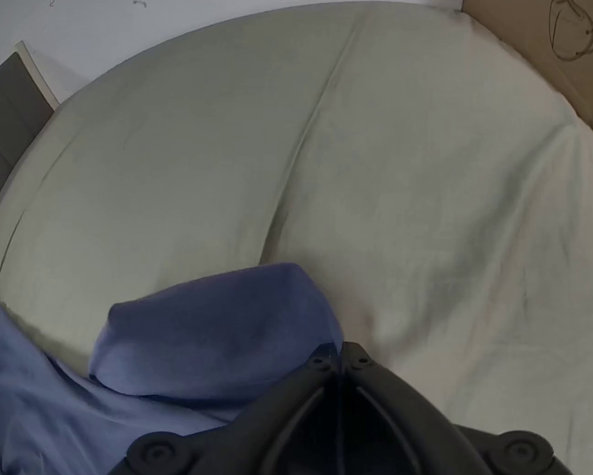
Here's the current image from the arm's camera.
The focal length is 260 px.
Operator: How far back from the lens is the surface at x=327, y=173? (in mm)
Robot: 186
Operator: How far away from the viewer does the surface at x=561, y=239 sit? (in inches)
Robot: 4.8
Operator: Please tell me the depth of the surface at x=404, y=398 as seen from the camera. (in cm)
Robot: 6.2
